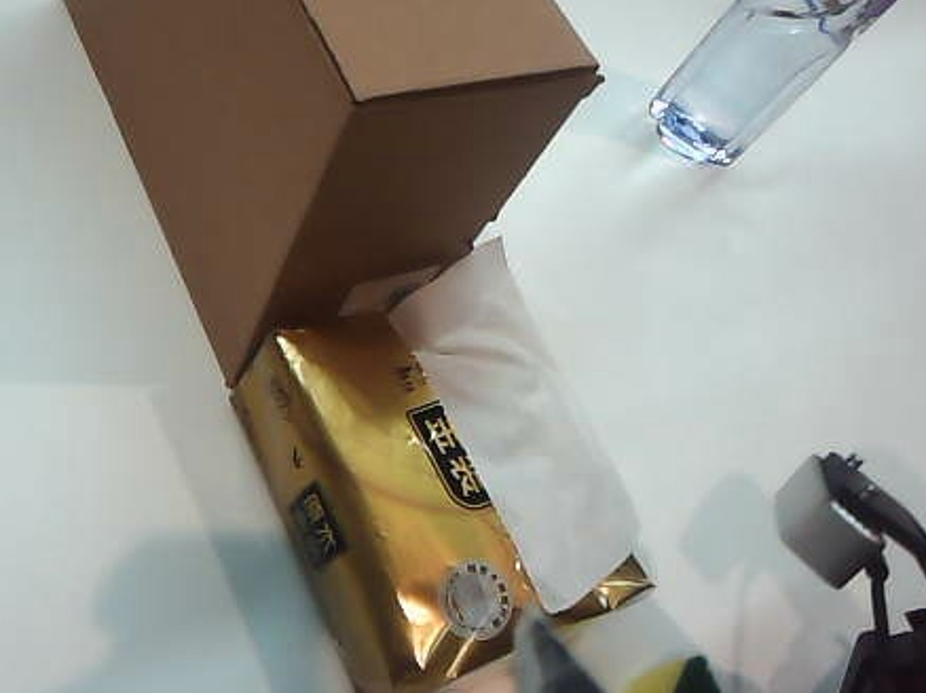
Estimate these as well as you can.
check: width of the tissue pack @ (419, 582) < 5 inches? yep
Which sits in front relative to the camera, the cardboard box @ (335, 64) or the tissue pack @ (419, 582)? Answer in a sentence. Pretty sure it's the cardboard box.
The cardboard box @ (335, 64) from the tissue pack @ (419, 582), distance? I need it in inches. Tell me briefly. 6.6 inches
